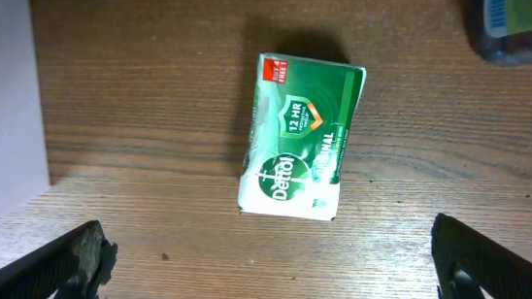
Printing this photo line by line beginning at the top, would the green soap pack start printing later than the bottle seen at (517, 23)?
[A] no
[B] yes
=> [B]
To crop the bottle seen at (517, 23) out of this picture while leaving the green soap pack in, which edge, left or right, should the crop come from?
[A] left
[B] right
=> [B]
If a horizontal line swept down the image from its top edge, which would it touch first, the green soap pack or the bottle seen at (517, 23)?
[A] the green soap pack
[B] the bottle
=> [B]
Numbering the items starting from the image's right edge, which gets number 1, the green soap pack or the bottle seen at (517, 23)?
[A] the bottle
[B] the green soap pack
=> [A]
